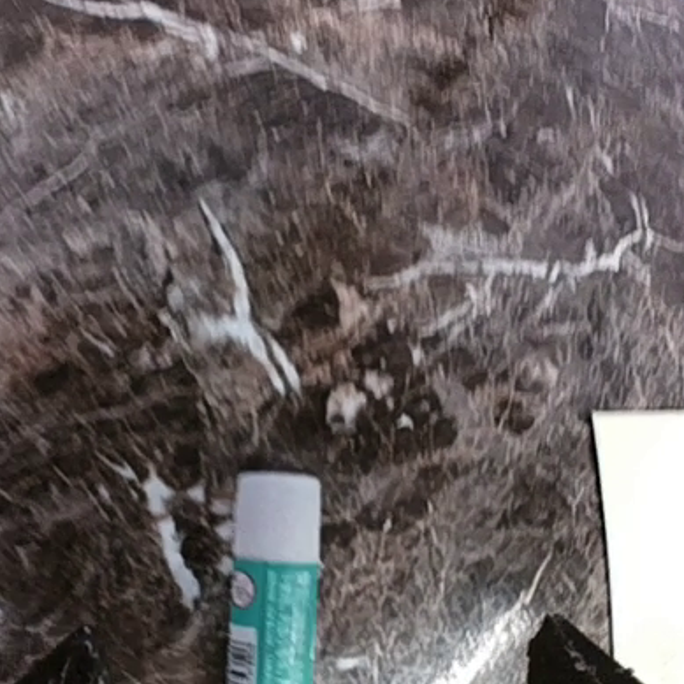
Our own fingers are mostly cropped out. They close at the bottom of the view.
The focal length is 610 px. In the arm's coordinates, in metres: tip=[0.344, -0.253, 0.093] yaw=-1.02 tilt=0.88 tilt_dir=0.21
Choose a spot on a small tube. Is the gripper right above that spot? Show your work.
Small tube: at (275, 586)
Spot straight below the gripper: (237, 630)
Offset right in the picture ≈ 0.009 m
Offset up in the picture ≈ 0.012 m
Picture right, in the arm's axes = (cos(yaw), sin(yaw)) = (cos(-1.02), sin(-1.02)) = (0.523, -0.852)
Picture up, in the arm's axes = (-sin(yaw), cos(yaw)) = (0.852, 0.523)
Move = offset right × picture right + offset up × picture up = 0.009 × (0.523, -0.852) + 0.012 × (0.852, 0.523) = (0.015, -0.001) m
Goal = tip + move = (0.344, -0.253) + (0.015, -0.001) = (0.359, -0.254) m
Distance to move = √(0.015² + (-0.001)²) = 0.015 m
Lined up (within 0.02 m)? 0.015 < 0.02, so yes
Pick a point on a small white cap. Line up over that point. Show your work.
Small white cap: at (278, 503)
Spot straight below the gripper: (237, 630)
Offset right in the picture ≈ 0.010 m
Offset up in the picture ≈ 0.034 m
Picture right, in the arm's axes = (cos(yaw), sin(yaw)) = (cos(-1.02), sin(-1.02)) = (0.523, -0.852)
Picture up, in the arm's axes = (-sin(yaw), cos(yaw)) = (0.852, 0.523)
Move = offset right × picture right + offset up × picture up = 0.010 × (0.523, -0.852) + 0.034 × (0.852, 0.523) = (0.034, 0.009) m
Goal = tip + move = (0.344, -0.253) + (0.034, 0.009) = (0.378, -0.244) m
Distance to move = √(0.034² + 0.009²) = 0.035 m
Lined up before the move (within 0.02 m)? 0.035 ≥ 0.02, so no
